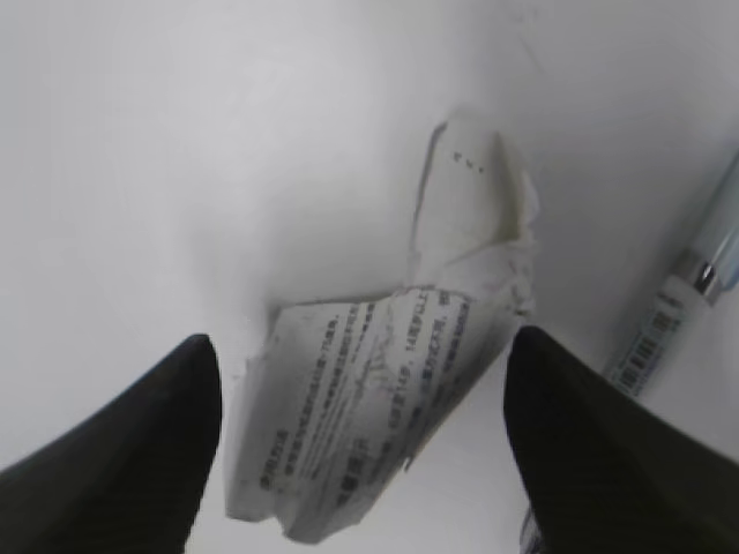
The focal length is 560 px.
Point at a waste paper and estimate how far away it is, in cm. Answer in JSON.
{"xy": [387, 387], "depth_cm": 10.7}
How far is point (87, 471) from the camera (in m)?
0.07
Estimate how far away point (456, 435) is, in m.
0.15
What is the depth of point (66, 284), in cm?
13.9
